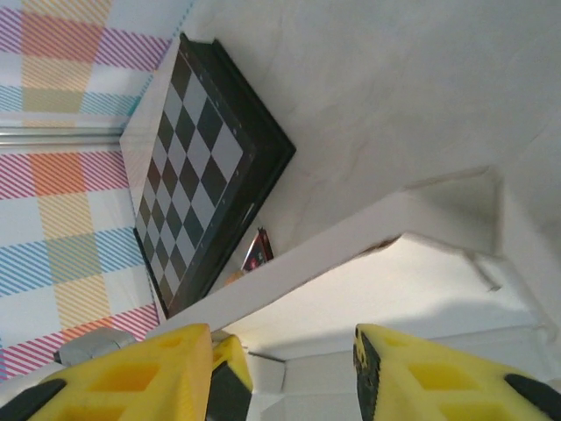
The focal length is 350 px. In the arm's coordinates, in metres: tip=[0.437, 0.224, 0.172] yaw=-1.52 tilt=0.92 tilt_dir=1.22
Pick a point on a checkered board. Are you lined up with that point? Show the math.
Checkered board: at (194, 203)
Spot straight below the gripper: (499, 245)
Error right in the picture ≈ -0.295 m
Error up in the picture ≈ 0.002 m
Picture right, in the arm's axes = (cos(yaw), sin(yaw)) = (cos(-1.52), sin(-1.52)) = (0.051, -0.999)
Picture up, in the arm's axes = (-sin(yaw), cos(yaw)) = (0.999, 0.051)
Move = error right × picture right + error up × picture up = -0.295 × (0.051, -0.999) + 0.002 × (0.999, 0.051) = (-0.013, 0.295) m
Target = tip + move = (0.437, 0.224) + (-0.013, 0.295) = (0.424, 0.519) m
Distance to move = √((-0.013)² + 0.295²) = 0.295 m
Lined up (within 0.02 m)? 0.295 ≥ 0.02, so no
